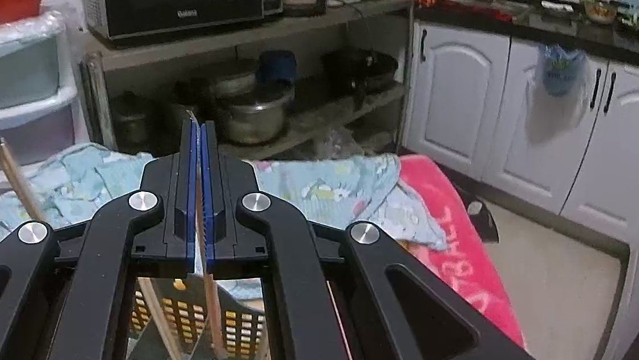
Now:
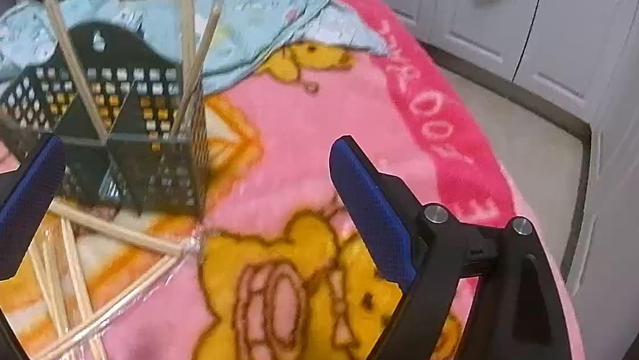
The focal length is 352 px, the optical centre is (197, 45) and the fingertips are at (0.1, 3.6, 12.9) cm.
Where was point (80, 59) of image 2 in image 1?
[156, 286]
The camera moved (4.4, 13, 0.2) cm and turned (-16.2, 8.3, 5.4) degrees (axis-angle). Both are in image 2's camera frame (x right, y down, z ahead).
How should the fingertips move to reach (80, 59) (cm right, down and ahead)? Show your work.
In image 1: (156, 286)
Lens distortion: too large to triangulate
Depth by eye ≈ 29.8 cm
Right of the camera ≈ -10.3 cm
Down from the camera ≈ 1.2 cm
Offset = (right, down, depth) − fingertips = (-10.3, 1.2, 29.8) − (0.1, 3.6, 12.9) = (-10.4, -2.4, 16.9) cm
If I closed now, would that point be between the fingertips? no
